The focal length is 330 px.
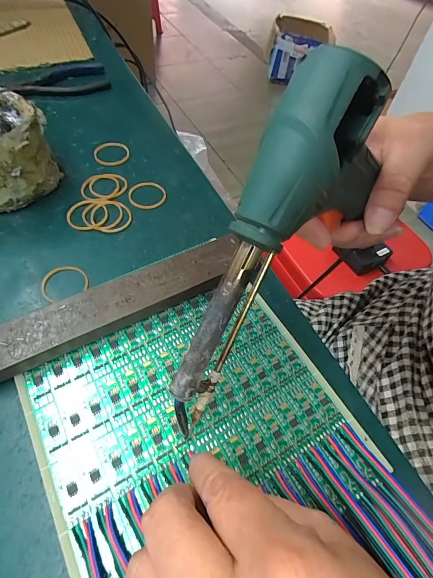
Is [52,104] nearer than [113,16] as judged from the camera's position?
Yes

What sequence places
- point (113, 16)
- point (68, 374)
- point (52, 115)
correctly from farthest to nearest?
point (113, 16) > point (52, 115) > point (68, 374)

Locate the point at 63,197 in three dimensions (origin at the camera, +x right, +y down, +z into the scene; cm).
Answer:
(-13.3, -7.9, 28.5)

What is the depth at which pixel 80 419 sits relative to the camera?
19.0 centimetres

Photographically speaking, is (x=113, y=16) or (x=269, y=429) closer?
(x=269, y=429)

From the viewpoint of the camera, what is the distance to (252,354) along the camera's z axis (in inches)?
8.52

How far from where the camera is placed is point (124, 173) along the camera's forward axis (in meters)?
0.308

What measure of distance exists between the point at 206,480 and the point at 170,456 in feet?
0.153

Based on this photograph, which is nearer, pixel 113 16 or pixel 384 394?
pixel 384 394

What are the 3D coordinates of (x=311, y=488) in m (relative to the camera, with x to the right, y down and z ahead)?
(0.051, 0.107, 0.176)

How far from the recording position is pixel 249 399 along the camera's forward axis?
0.200 metres

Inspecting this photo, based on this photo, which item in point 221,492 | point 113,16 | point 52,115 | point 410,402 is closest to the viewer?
point 221,492

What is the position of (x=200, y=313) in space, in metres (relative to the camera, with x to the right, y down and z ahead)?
(-0.011, 0.017, 0.231)

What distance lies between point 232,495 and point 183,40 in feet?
9.007

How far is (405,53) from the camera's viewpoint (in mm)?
1475

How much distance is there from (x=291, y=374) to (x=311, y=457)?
47mm

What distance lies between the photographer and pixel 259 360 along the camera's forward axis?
0.215 metres

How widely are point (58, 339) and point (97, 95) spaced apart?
0.302 meters

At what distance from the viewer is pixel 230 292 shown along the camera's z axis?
15.6 cm

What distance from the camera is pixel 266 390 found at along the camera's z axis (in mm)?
204

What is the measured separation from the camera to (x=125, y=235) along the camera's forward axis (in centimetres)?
26.7

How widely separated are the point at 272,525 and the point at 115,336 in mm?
147

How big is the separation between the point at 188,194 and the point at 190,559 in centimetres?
25.7
